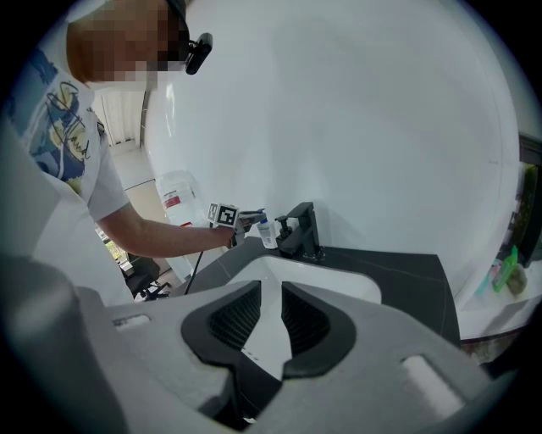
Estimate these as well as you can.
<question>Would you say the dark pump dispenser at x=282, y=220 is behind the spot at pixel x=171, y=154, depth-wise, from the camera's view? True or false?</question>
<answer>false</answer>
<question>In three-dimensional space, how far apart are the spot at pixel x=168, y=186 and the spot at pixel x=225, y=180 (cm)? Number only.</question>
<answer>50.7</answer>
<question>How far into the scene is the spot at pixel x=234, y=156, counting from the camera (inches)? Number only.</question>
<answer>20.6</answer>
